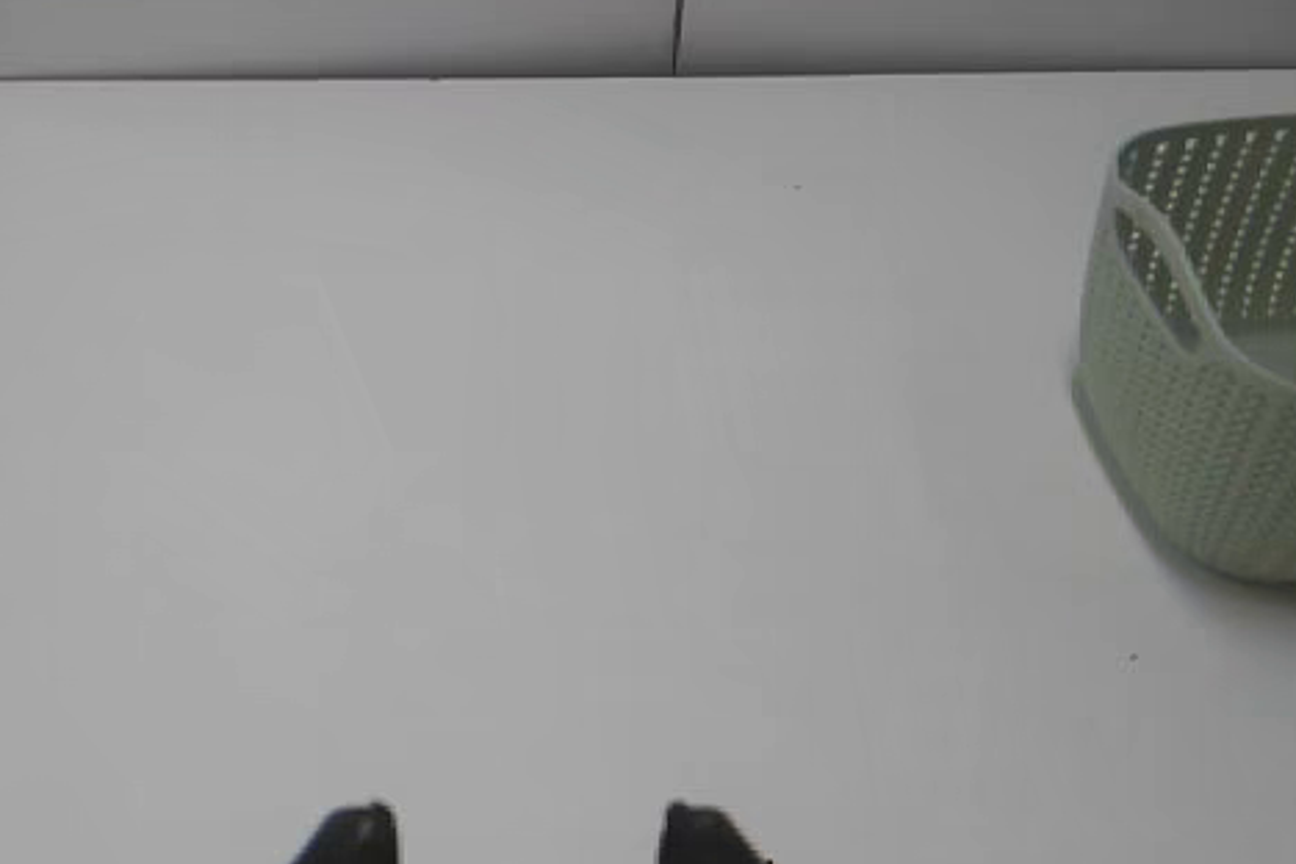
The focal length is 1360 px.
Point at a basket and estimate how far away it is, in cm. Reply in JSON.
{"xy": [1244, 450], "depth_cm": 39.5}
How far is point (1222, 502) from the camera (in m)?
0.414
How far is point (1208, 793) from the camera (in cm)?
38.8
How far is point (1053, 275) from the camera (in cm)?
55.2
